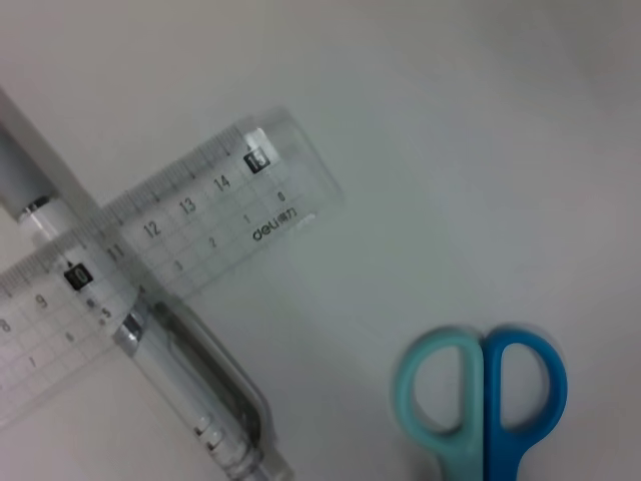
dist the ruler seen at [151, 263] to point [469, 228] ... 0.09 meters
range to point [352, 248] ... 0.17 meters
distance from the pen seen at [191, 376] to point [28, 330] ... 0.04 meters
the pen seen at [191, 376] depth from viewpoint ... 0.15 meters
